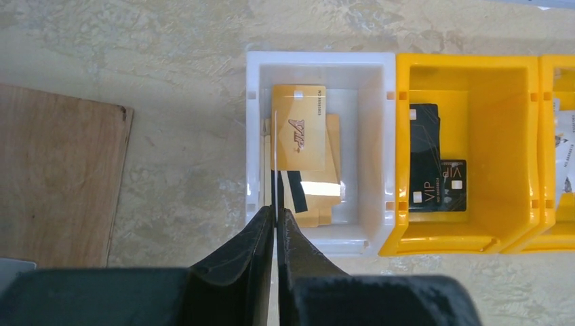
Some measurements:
Turn the image a quarter turn anticlockwise: which of the dark card at (x=426, y=190) or the gold card at (x=298, y=101) is then nearer the left-hand edge? Answer: The gold card.
Suppose the dark card at (x=426, y=190) is pushed on its right side, camera view. Does it slide toward the gold card at (x=298, y=101)? Answer: Yes.
Would a coin placed midway between the dark card at (x=426, y=190) and the gold card at (x=298, y=101) be on the left of the gold card at (x=298, y=101) in the photo? Answer: No.
